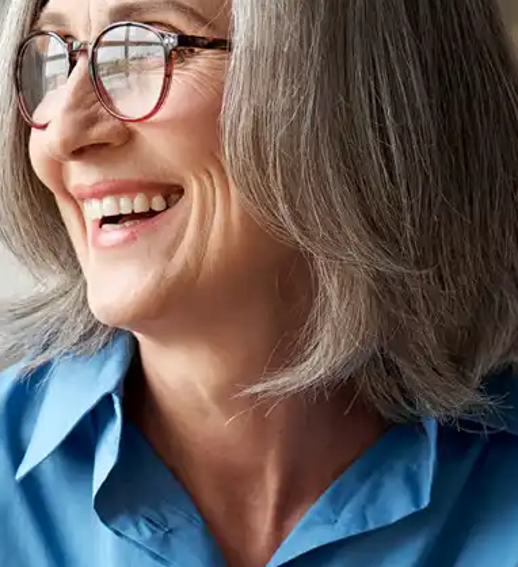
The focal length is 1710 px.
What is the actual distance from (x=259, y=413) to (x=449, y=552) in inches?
5.9

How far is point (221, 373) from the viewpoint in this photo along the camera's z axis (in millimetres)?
1066

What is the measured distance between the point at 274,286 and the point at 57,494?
19cm

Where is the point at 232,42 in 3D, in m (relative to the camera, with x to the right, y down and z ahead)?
(-0.02, -0.14, 1.02)

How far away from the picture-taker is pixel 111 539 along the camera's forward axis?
1.06m

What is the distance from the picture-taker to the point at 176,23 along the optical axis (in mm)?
1024

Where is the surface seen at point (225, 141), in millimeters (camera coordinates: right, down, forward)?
(-19, -82, 1003)

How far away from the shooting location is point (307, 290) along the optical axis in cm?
110

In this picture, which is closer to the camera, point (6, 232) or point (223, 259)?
point (223, 259)

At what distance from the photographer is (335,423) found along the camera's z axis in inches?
44.6

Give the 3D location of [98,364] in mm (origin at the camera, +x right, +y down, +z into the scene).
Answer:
(-107, 53, 1136)

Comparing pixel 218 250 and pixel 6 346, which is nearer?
pixel 218 250

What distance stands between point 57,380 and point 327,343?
205mm

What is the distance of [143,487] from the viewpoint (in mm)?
1073

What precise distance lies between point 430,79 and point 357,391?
22 cm

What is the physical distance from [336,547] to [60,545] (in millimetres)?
177

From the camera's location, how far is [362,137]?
1.03 meters

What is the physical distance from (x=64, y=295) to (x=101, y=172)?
0.64 feet

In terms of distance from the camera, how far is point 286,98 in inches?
39.3

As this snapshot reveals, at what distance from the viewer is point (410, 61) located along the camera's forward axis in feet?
3.38
